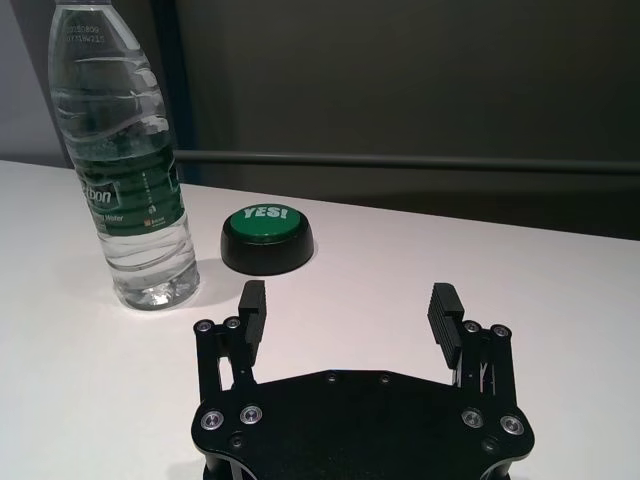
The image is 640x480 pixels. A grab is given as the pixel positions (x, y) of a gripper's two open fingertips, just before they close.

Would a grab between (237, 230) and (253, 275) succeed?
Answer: Yes

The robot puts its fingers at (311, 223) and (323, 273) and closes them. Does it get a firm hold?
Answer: No

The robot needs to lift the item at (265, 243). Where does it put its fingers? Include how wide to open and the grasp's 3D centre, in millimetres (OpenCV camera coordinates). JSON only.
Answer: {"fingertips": [[217, 251], [316, 242]], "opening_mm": 90, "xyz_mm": [-50, 2, 363]}

